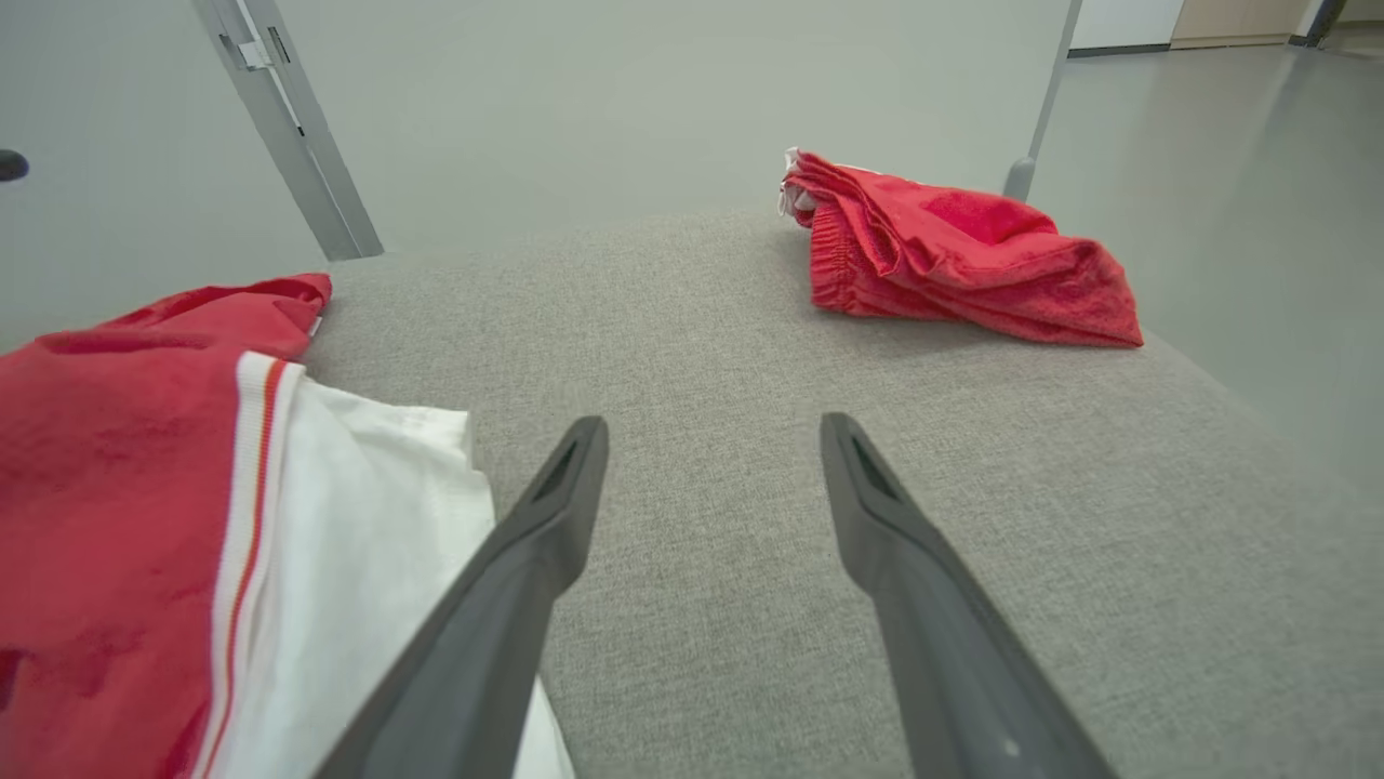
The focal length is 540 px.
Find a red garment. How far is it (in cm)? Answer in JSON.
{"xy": [930, 252], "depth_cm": 21.2}
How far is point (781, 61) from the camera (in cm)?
66.2
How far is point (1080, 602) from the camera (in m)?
0.160
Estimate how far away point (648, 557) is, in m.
0.175
